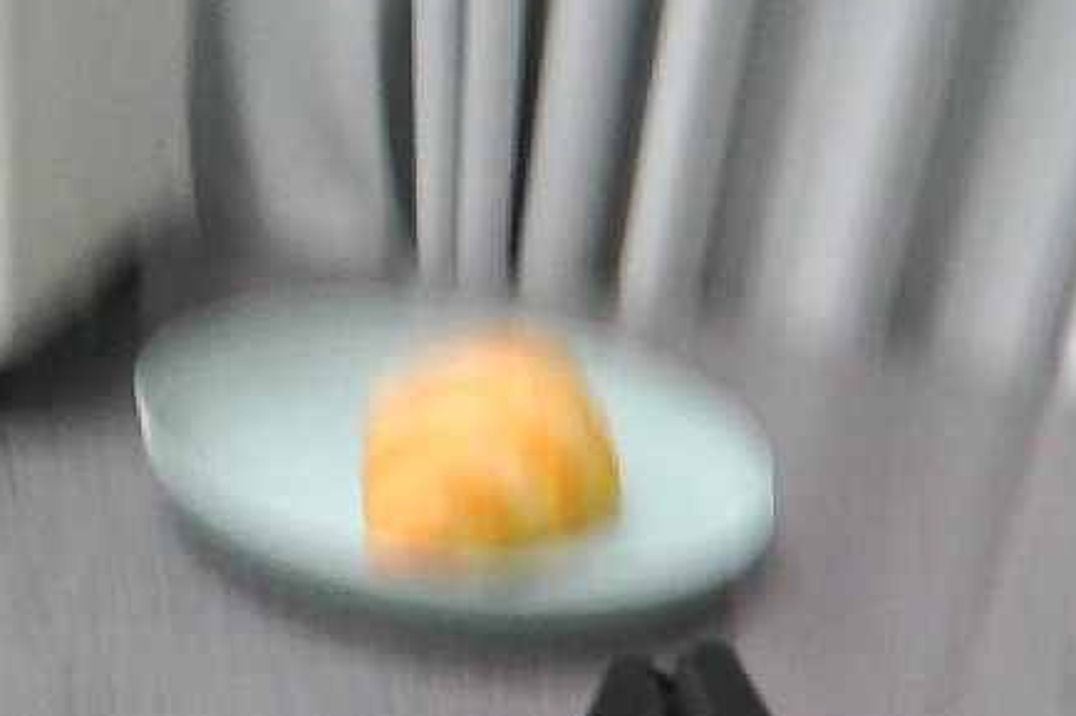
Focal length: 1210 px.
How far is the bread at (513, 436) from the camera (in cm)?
39.7
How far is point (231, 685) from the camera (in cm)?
30.0
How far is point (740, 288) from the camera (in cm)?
73.1
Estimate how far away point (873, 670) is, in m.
0.370
